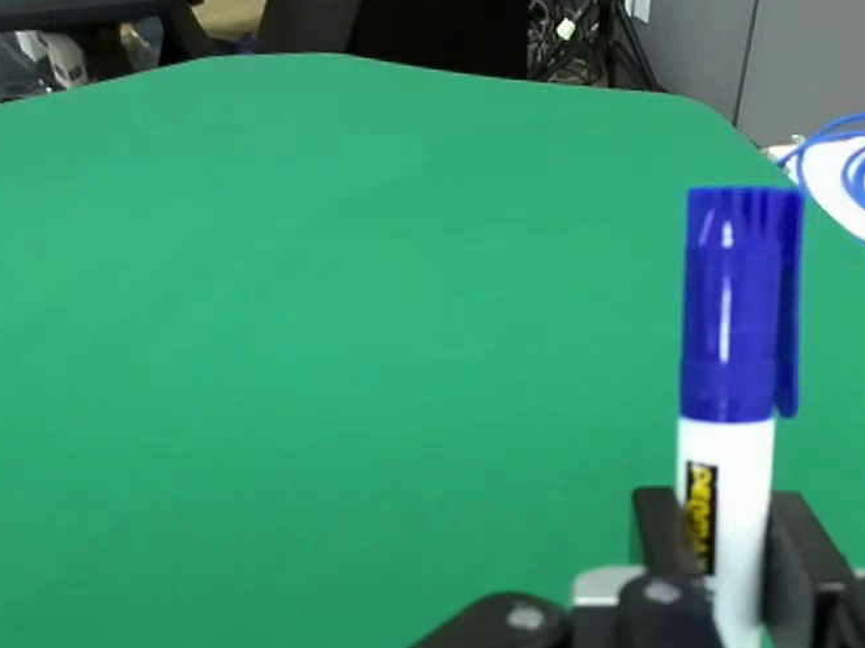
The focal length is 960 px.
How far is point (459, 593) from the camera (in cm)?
36.8
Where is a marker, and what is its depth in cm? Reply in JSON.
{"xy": [741, 217], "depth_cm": 15.4}
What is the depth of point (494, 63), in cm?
236.4
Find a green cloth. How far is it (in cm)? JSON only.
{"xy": [196, 335], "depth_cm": 49.1}
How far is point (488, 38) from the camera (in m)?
2.315
